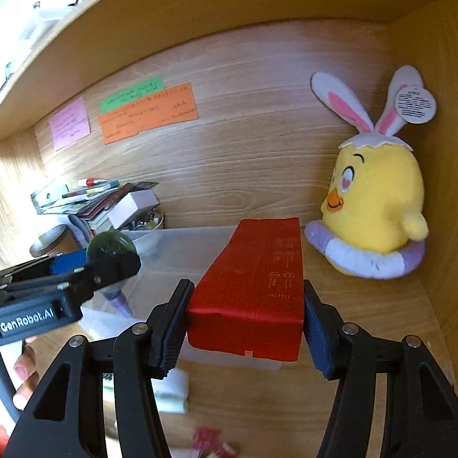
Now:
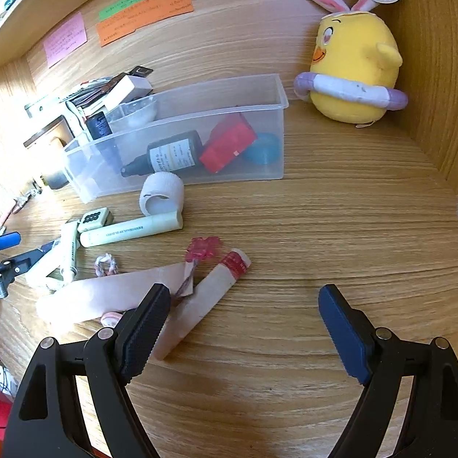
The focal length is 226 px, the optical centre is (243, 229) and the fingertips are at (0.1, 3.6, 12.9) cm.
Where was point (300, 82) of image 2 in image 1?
[310, 240]
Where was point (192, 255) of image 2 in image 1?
[198, 445]
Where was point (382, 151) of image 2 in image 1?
[385, 315]
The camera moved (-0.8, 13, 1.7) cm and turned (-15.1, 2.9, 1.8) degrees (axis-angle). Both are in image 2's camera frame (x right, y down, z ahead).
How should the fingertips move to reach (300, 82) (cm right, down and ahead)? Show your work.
Match in image 1: (310, 240)
Lens distortion: too large to triangulate
Depth by eye: about 23.6 cm
Right of the camera: about 7.2 cm
Down from the camera: about -18.6 cm
Offset = (right, down, depth) - fingertips = (7.2, -18.6, 23.6) - (0.1, 3.6, 12.9) = (7.1, -22.2, 10.7) cm
Between the fingers? no
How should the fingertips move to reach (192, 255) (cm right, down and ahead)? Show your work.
Match in image 1: (198, 445)
Lens distortion: too large to triangulate
Depth by eye: about 15.7 cm
Right of the camera = (x - centre x) * depth / focal length = (192 - 243) * 15.7 / 226 = -3.5 cm
Down from the camera = (y - centre y) * depth / focal length = (255 - 229) * 15.7 / 226 = 1.8 cm
Offset = (right, down, depth) - fingertips = (-3.5, 1.8, 15.7) - (0.1, 3.6, 12.9) = (-3.6, -1.8, 2.8) cm
Between the fingers? no
